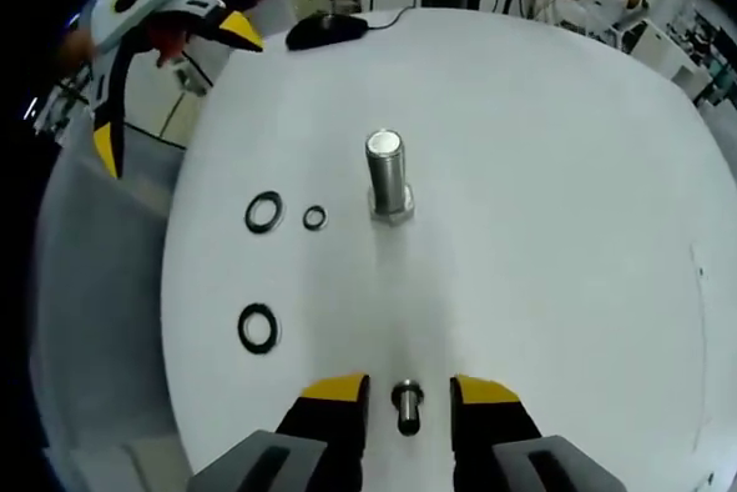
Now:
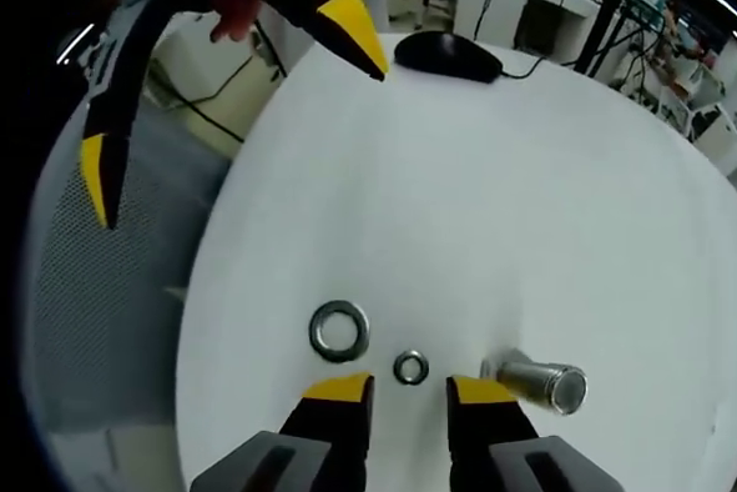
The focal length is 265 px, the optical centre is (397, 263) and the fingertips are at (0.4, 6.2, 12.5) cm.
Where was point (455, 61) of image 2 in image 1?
[331, 32]
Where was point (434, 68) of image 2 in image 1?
[316, 42]
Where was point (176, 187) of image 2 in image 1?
[140, 203]
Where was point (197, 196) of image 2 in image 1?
[157, 207]
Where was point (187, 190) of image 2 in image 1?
[148, 203]
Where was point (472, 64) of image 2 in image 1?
[343, 30]
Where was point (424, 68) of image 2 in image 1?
[309, 45]
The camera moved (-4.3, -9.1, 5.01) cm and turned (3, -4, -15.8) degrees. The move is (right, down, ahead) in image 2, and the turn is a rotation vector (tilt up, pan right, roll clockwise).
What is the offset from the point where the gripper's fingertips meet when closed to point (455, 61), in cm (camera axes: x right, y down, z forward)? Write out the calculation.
In image 1: (331, 32)
Lens distortion: too large to triangulate
Estimated depth ≈ 19.4 cm
Right of the camera ≈ 5.5 cm
Down from the camera ≈ -19.1 cm
Offset = (right, down, depth) - fingertips = (5.5, -19.1, 19.4) - (0.4, 6.2, 12.5) = (5.1, -25.3, 6.9) cm
Between the fingers? no
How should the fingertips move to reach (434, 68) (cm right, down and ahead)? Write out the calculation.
In image 1: (316, 42)
Lens distortion: too large to triangulate
Estimated depth ≈ 20.3 cm
Right of the camera ≈ 3.5 cm
Down from the camera ≈ -18.8 cm
Offset = (right, down, depth) - fingertips = (3.5, -18.8, 20.3) - (0.4, 6.2, 12.5) = (3.1, -25.0, 7.8) cm
Between the fingers? no
